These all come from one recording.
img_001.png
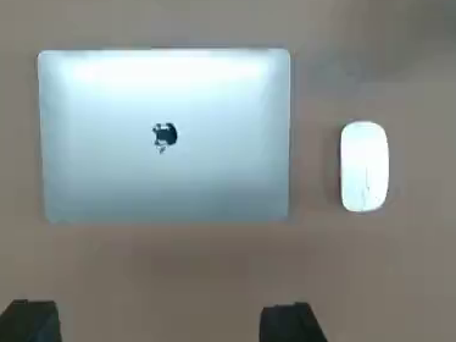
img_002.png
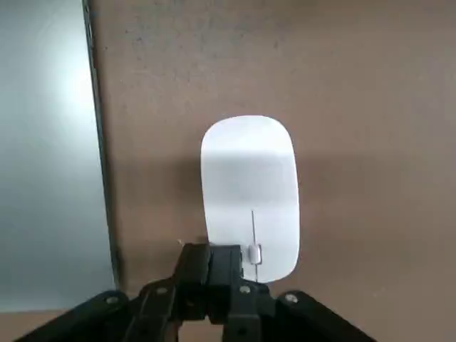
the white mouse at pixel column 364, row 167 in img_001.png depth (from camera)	592 mm.
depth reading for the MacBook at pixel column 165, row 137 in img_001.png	574 mm.
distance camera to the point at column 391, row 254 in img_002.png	194 mm.
